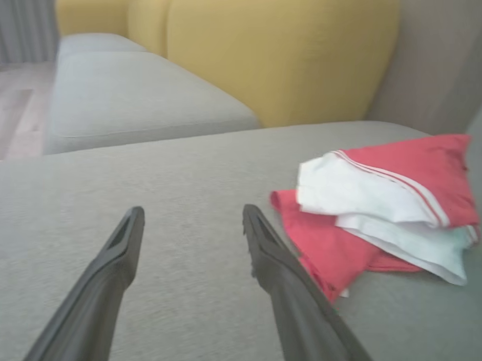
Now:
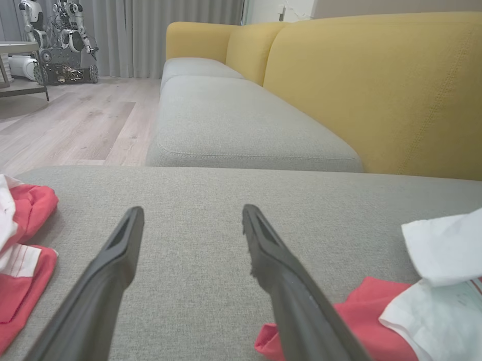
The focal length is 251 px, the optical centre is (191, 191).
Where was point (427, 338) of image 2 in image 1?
hidden
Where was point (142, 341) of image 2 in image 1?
[10, 349]
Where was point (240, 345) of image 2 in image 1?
[122, 322]
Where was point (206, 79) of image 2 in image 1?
[104, 55]
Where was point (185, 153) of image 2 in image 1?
[81, 136]
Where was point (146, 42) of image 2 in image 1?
[35, 19]
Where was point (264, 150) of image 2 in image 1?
[164, 121]
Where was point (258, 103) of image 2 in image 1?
[158, 74]
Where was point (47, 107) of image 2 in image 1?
out of view
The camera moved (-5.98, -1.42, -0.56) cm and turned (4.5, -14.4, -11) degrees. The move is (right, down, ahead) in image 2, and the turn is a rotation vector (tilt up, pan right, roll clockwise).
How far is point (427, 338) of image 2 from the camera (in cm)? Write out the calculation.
In image 1: hidden, so can't triangulate
Estimated depth ≈ 16.0 cm
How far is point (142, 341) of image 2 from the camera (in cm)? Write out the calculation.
In image 1: (10, 349)
Lens distortion: too large to triangulate
Estimated depth ≈ 18.4 cm
